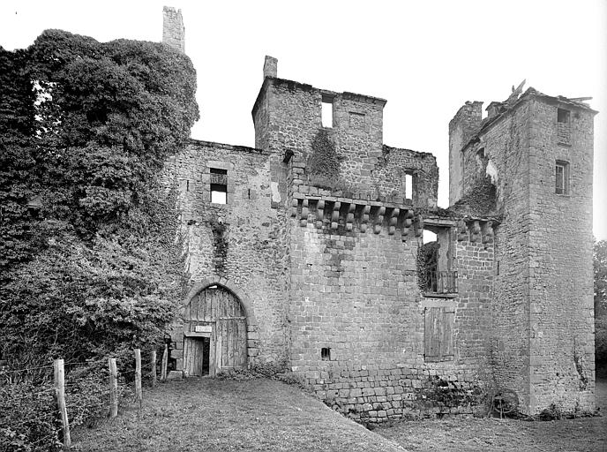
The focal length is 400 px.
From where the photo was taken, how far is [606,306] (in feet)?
81.8

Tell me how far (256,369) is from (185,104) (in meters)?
9.00

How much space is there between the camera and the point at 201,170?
43.7 ft

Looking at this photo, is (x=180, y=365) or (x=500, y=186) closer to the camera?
(x=180, y=365)

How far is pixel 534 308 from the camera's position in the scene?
1315 centimetres

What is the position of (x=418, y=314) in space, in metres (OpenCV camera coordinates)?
(4.04, 3.11, 13.96)

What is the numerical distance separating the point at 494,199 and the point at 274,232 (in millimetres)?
8708

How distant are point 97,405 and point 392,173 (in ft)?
42.0

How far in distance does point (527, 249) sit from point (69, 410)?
13.7 meters

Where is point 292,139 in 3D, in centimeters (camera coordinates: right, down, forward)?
(-41, -320, 1462)

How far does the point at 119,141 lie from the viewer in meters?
11.6

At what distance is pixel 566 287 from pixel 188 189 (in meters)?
13.3

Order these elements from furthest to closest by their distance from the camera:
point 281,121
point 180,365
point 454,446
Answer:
1. point 281,121
2. point 180,365
3. point 454,446

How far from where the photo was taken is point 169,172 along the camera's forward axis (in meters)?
12.9

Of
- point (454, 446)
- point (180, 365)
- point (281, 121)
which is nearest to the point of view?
point (454, 446)

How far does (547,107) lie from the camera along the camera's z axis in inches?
553

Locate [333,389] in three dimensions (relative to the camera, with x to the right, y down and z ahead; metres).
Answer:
(0.96, 5.15, 12.51)

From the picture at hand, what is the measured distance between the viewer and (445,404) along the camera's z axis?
536 inches

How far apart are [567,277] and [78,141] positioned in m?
16.3

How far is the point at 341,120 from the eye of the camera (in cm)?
1541

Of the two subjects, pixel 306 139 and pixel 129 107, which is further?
pixel 306 139

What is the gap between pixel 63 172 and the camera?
446 inches
